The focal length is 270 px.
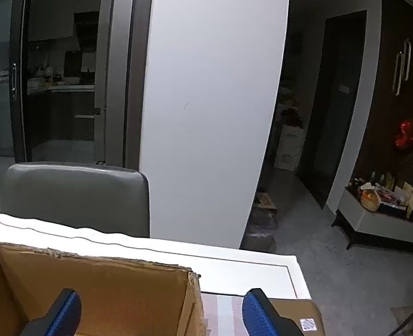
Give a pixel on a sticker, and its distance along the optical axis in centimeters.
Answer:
[309, 326], 36.9 centimeters

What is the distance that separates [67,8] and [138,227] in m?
3.45

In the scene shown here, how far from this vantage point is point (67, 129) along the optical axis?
310.1 cm

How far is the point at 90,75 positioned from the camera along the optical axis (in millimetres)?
3181

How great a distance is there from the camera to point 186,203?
1.37 m

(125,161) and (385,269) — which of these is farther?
(385,269)

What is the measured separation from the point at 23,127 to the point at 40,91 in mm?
1984

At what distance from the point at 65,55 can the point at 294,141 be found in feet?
10.73

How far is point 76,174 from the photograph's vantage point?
550 mm

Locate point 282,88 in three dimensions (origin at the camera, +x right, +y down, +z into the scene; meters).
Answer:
(1.122, -1.175, 3.676)

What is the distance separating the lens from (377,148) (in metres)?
2.05

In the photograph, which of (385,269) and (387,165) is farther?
(387,165)

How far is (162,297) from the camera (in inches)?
10.17

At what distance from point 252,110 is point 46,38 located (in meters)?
3.15

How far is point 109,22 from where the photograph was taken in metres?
1.25

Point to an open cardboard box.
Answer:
(115, 276)

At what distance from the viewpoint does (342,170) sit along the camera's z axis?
234.9 centimetres

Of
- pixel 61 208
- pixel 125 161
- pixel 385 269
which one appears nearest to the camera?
pixel 61 208

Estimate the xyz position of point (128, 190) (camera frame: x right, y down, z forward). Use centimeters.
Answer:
(-16.8, 4.7, 55.6)
